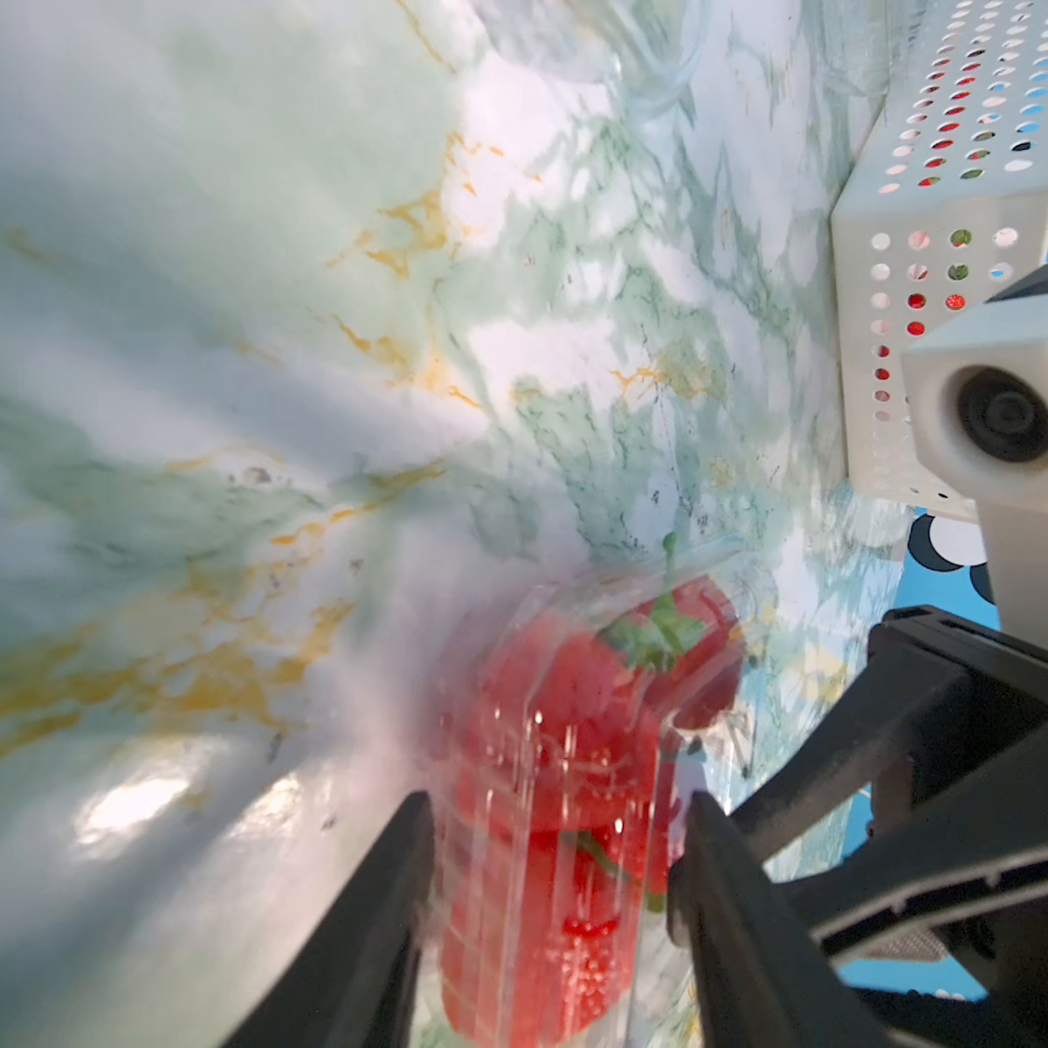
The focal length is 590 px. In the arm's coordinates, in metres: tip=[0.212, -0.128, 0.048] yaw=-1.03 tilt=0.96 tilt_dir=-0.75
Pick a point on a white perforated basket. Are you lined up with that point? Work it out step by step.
White perforated basket: at (948, 202)
Going straight down, the gripper lands at: (400, 738)
Gap right in the image ~ 0.238 m
Gap up in the image ~ 0.121 m
Image right, in the arm's axes = (cos(yaw), sin(yaw)) = (cos(-1.03), sin(-1.03)) = (0.515, -0.857)
Image up, in the arm's axes = (-sin(yaw), cos(yaw)) = (0.857, 0.515)
Move = gap right * image right + gap up * image up = 0.238 * (0.515, -0.857) + 0.121 * (0.857, 0.515) = (0.226, -0.142) m
New position = tip + move = (0.212, -0.128) + (0.226, -0.142) = (0.438, -0.270) m
Length of the move = sqrt(0.226**2 + (-0.142)**2) = 0.267 m
Lined up (within 0.02 m)? 0.267 >= 0.02, so no
